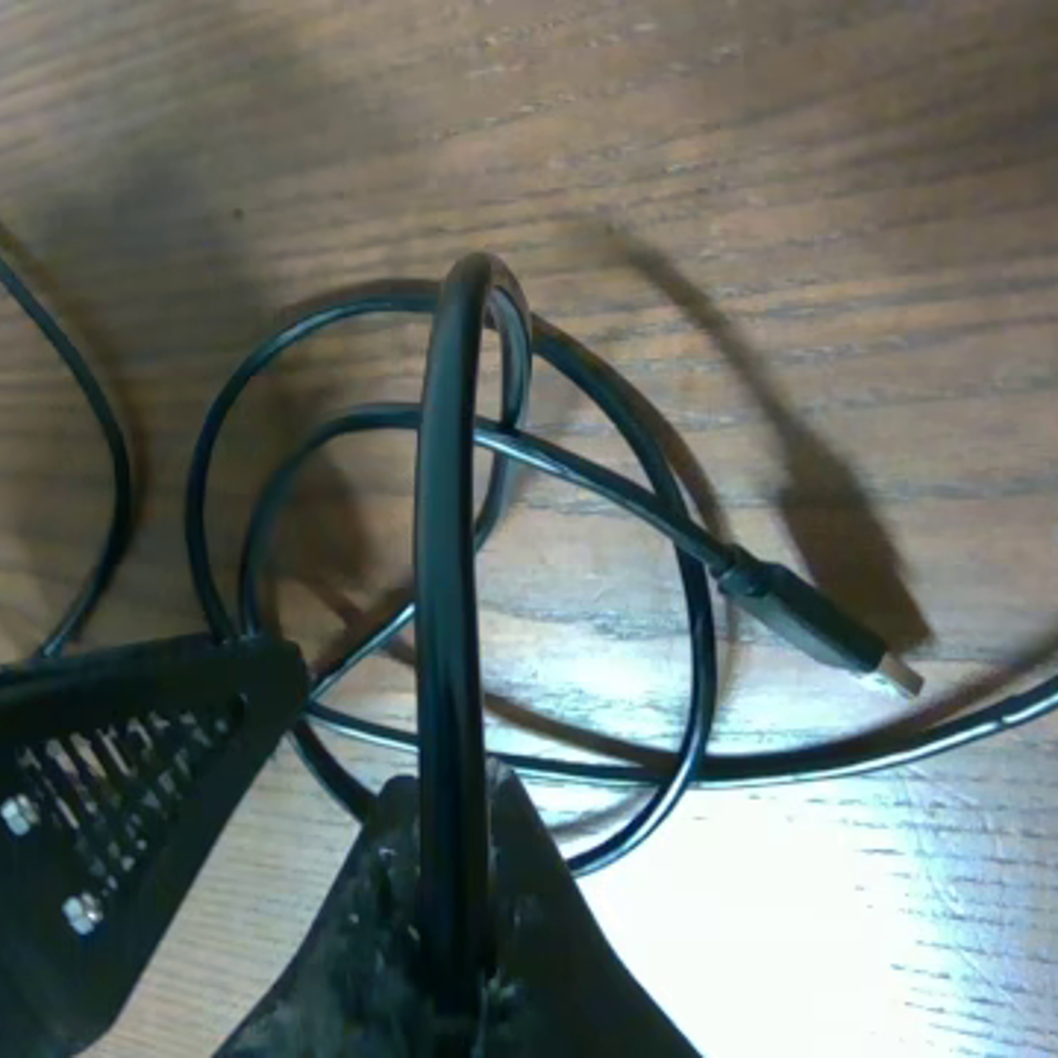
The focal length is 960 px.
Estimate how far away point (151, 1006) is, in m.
0.289
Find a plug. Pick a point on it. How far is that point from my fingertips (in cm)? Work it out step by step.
Where the fingertips would meet: at (427, 874), depth ~ 9.5 cm
Plug: at (762, 586), depth ~ 18.1 cm
Ahead = object depth - fingertip depth = 18.1 - 9.5 = 8.6 cm
Right of the fingertips ~ 6.3 cm
Down from the fingertips ~ -2.3 cm
Total distance = sqrt(ahead**2 + right**2 + down**2) = sqrt(8.6**2 + 6.3**2 + (-2.3)**2) = 10.9 cm
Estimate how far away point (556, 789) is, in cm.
21.6
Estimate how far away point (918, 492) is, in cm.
17.4
